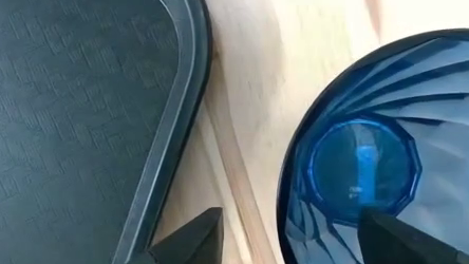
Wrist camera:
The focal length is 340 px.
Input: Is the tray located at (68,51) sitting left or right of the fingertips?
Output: left
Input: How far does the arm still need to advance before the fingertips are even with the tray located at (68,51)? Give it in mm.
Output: about 113 millimetres
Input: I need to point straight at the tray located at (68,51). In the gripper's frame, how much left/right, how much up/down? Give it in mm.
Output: left 126 millimetres and up 50 millimetres
